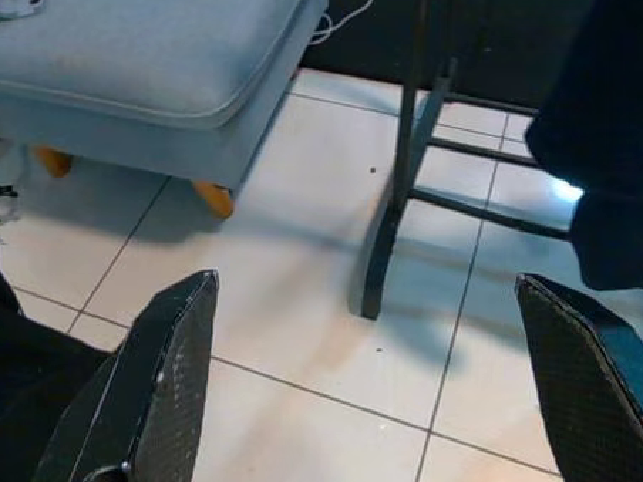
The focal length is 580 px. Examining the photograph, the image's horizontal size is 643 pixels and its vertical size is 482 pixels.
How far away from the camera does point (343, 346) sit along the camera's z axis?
2.772ft

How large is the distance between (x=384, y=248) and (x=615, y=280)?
28.1 cm

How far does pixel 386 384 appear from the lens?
811mm

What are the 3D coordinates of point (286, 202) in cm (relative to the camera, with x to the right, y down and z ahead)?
(-6.0, -6.8, 99.0)

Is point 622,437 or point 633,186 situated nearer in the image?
point 622,437

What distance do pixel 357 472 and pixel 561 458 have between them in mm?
710

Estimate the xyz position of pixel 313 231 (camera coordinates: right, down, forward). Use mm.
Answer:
(-13, -18, 955)

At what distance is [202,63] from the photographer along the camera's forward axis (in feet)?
2.22

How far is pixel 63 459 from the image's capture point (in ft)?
0.22

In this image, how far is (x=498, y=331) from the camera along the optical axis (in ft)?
2.76

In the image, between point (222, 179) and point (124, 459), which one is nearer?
point (124, 459)

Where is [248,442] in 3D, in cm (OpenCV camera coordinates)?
(-9.7, 26.7, 78.0)

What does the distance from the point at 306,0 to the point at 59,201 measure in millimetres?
555

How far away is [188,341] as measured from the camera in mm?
91

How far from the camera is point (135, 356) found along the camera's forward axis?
0.08 m

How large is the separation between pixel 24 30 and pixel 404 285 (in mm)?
630

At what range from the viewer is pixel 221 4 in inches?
28.45

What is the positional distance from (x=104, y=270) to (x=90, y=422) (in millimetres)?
920

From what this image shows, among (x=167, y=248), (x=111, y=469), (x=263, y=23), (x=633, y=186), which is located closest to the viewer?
(x=111, y=469)

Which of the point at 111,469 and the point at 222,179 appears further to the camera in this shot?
the point at 222,179

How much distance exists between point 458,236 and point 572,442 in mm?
865

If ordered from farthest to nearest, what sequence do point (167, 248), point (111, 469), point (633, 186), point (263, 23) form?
point (167, 248), point (263, 23), point (633, 186), point (111, 469)

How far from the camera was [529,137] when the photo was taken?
0.54 meters
